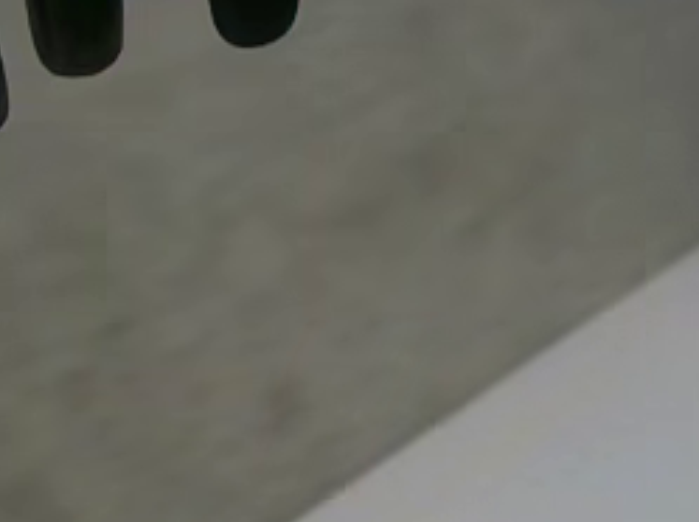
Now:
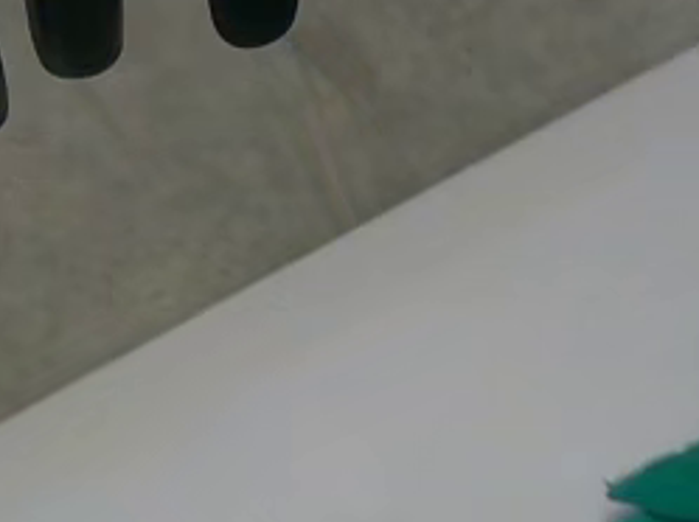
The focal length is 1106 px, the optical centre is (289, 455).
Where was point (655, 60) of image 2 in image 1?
[354, 475]
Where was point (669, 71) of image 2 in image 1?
[367, 487]
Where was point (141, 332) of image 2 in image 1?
out of view
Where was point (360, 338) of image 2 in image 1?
out of view
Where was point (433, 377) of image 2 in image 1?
out of view
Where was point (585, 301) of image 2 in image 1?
out of view
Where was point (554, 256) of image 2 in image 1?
out of view
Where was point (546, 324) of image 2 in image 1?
out of view
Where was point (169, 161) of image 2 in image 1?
out of view
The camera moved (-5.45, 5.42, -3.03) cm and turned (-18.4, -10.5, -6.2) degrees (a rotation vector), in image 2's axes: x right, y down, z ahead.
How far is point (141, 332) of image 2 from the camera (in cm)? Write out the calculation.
In image 1: out of view, so can't triangulate
Depth by eye ≈ 69.9 cm
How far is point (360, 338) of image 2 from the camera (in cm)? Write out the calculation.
In image 1: out of view, so can't triangulate
Depth by eye ≈ 55.1 cm
